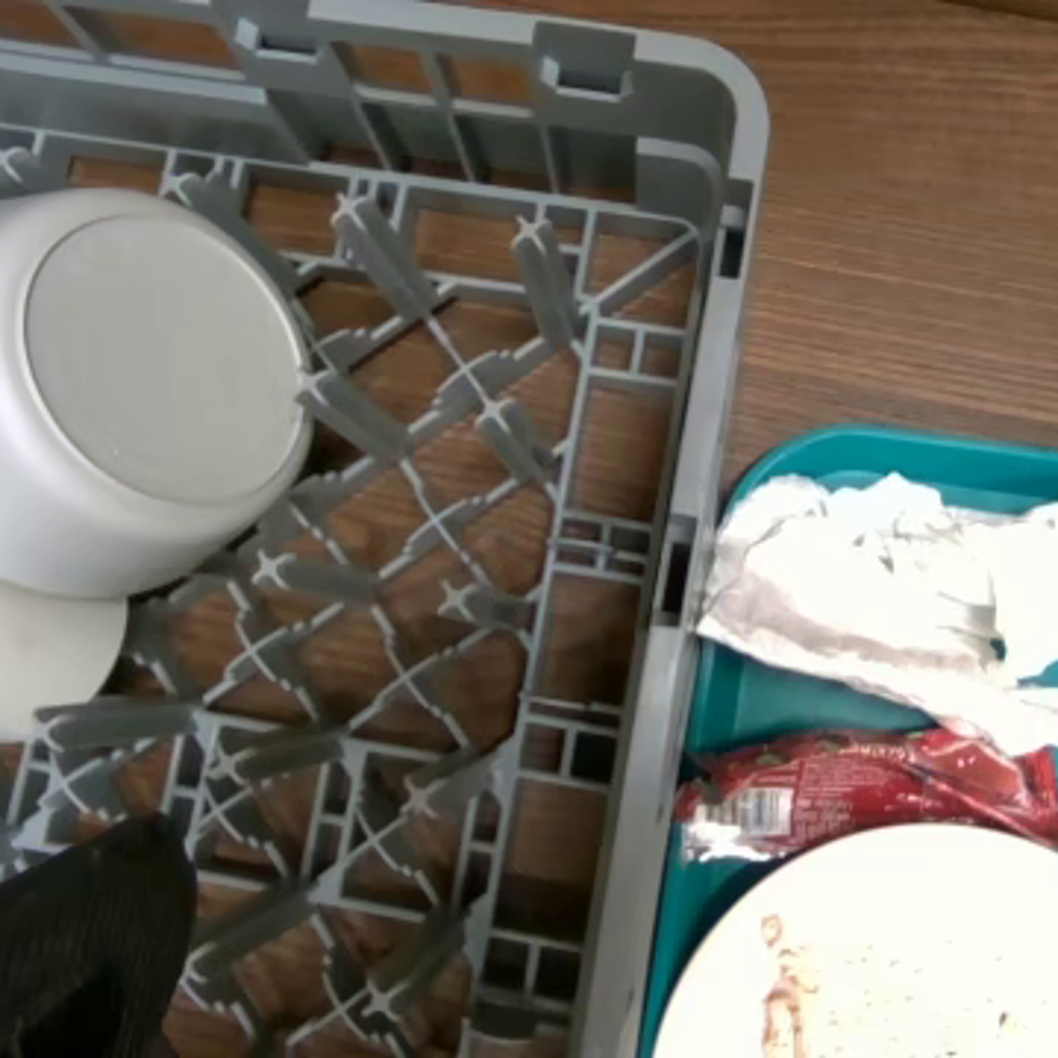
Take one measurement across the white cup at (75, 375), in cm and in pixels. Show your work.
Physical size ≈ 10.8 cm
Edge pixels: (46, 194), (112, 594)
Size in the image = √((112 - 46)² + (594 - 194)²) = 405 px
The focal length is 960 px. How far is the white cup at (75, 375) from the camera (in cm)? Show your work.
Distance from the camera = focal length · physical size / size in the image = 960 · 10.8 / 405 = 25.6 cm
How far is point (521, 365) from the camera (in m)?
0.345
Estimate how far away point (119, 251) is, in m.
0.250
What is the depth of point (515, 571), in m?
0.341
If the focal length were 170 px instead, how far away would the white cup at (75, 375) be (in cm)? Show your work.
Distance from the camera = focal length · physical size / size in the image = 170 · 10.8 / 405 = 4.5 cm
